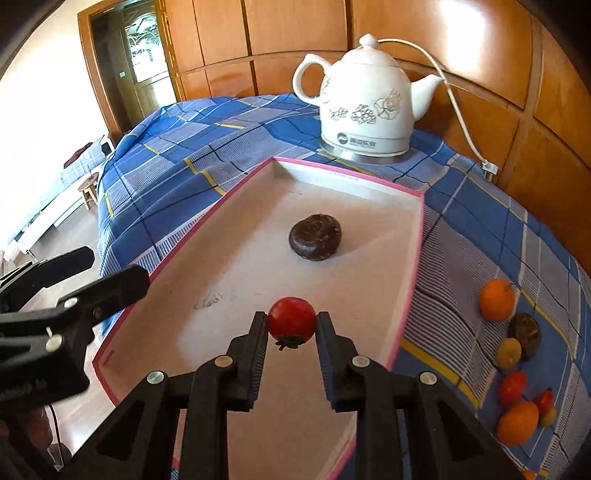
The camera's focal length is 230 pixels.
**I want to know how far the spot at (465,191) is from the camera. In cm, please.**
24.7 centimetres.

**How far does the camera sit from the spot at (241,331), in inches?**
6.4 inches.

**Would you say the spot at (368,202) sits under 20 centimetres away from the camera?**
No.

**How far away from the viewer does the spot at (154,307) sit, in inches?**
6.8 inches.

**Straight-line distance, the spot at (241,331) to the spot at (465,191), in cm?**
33.9 centimetres.

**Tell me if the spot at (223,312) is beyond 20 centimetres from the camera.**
No.

